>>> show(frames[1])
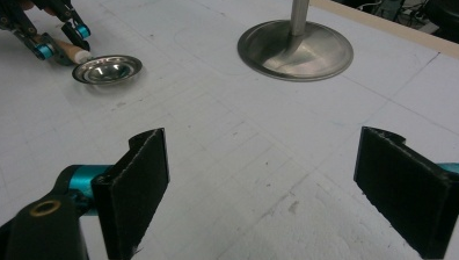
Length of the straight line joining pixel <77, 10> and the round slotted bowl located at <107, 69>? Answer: 22.7 centimetres.
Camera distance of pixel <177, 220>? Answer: 17.9 centimetres.
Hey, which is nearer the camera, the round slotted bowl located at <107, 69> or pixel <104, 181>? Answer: Pixel <104, 181>.
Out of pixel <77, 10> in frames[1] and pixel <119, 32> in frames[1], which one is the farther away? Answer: Pixel <77, 10> in frames[1].
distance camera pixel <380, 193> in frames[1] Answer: 8.6 centimetres.
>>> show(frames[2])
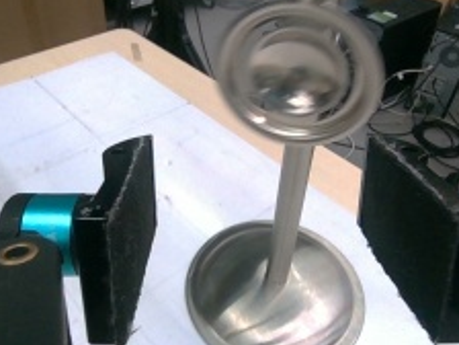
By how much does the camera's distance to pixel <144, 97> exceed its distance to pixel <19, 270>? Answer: 52.6 centimetres.
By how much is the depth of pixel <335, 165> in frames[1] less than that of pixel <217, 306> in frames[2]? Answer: 15.5 centimetres.
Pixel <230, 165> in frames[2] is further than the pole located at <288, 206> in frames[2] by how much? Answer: 18.6 centimetres.
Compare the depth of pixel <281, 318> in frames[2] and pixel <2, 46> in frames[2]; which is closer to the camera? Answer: Pixel <281, 318> in frames[2].
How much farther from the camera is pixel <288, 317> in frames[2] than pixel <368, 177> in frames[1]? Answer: 25.8 centimetres.
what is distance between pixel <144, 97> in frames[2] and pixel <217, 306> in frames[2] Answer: 32.5 centimetres.
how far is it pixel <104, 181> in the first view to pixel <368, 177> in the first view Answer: 8.9 centimetres.
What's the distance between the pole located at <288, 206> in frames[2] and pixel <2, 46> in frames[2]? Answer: 182.3 centimetres.
